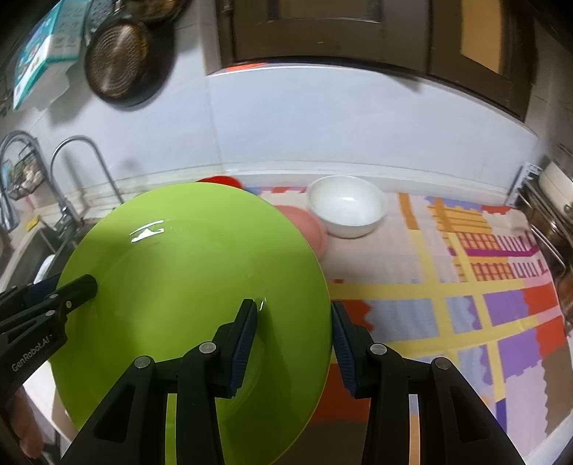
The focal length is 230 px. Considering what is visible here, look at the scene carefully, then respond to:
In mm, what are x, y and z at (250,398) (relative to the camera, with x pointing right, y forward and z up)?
(-18, 84, -78)

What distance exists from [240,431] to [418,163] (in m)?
0.470

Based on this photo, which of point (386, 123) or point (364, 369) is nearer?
point (364, 369)

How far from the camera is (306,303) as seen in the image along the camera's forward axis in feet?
0.351

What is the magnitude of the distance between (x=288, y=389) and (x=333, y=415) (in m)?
0.148

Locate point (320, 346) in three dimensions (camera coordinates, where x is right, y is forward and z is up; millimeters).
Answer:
(15, 92, -51)

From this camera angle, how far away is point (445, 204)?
382 millimetres

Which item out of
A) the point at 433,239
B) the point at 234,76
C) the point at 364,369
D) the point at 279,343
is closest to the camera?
the point at 364,369

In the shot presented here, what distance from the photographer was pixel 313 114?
1.100 feet

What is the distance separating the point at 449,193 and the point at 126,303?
0.549m

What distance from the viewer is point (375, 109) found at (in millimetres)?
315

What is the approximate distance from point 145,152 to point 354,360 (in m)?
0.505

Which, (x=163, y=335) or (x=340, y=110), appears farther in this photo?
(x=340, y=110)

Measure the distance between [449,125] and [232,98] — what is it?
387mm

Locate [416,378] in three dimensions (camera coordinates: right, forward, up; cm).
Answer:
(4.6, 5.8, -5.1)

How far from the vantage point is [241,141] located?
1.245ft

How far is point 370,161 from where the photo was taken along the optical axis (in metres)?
0.387

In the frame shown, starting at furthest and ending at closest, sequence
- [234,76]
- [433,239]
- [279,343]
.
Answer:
[433,239], [234,76], [279,343]

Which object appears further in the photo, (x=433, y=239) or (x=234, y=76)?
(x=433, y=239)

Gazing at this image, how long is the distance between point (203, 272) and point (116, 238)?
0.300 feet

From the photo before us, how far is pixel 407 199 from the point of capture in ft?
1.283

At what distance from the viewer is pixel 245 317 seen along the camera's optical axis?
0.095 metres

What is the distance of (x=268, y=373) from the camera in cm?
9.1
